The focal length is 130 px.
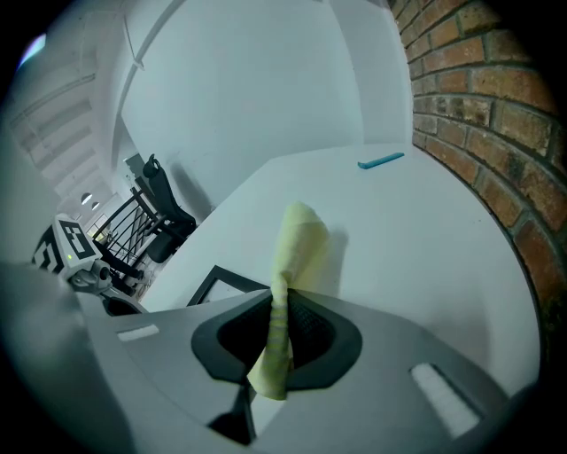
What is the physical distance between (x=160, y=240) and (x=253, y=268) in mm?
1429

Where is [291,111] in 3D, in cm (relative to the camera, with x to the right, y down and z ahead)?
(4.4, -53.7, 52.3)

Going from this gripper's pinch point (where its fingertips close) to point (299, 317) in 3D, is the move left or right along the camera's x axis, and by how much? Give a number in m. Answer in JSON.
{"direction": "right", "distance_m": 0.018}

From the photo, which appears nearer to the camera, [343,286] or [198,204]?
[343,286]

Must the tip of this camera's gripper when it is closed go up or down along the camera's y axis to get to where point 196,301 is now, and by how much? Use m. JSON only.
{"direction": "down", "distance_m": 0.044}

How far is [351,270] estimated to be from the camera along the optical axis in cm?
12.5

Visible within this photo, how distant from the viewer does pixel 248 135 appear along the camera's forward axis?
0.69m

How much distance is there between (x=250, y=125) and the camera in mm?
648

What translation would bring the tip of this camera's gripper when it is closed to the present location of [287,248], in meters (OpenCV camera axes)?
(0.011, -0.032, 0.006)

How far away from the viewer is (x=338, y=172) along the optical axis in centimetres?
29.3

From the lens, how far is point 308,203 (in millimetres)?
234

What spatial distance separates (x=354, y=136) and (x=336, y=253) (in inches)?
22.34

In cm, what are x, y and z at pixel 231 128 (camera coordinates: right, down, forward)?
(-31.6, -59.7, 69.5)

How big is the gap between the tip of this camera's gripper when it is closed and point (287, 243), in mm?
39

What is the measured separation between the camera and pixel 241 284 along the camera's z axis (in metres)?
0.14

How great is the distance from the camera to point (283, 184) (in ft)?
1.07

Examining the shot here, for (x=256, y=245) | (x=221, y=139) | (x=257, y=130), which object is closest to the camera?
(x=256, y=245)

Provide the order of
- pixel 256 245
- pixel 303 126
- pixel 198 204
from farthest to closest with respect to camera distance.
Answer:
1. pixel 198 204
2. pixel 303 126
3. pixel 256 245

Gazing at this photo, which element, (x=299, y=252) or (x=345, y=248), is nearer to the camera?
(x=299, y=252)

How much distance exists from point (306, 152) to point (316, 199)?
1.254ft

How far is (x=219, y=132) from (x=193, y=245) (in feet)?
2.81

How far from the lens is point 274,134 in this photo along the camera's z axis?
0.64 m

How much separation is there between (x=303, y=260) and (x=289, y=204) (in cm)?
14.9

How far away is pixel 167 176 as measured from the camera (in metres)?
1.29

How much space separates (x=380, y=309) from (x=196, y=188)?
1580 mm

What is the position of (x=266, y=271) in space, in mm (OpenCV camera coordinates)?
(-20, 57, 155)
